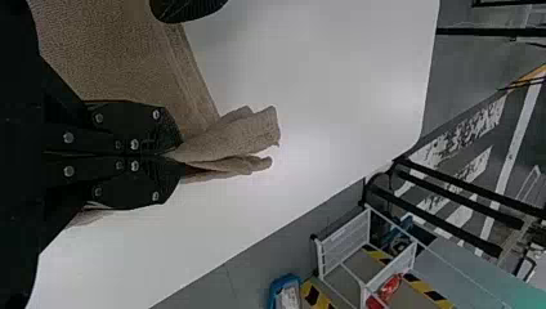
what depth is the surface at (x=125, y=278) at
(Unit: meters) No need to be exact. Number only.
0.36

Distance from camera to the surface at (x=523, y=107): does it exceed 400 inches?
no

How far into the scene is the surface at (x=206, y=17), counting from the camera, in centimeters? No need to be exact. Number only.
32

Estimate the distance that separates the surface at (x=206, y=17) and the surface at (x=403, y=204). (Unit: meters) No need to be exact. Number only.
2.10

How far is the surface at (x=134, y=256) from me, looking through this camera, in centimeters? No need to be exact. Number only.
36

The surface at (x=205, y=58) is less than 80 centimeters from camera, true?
yes

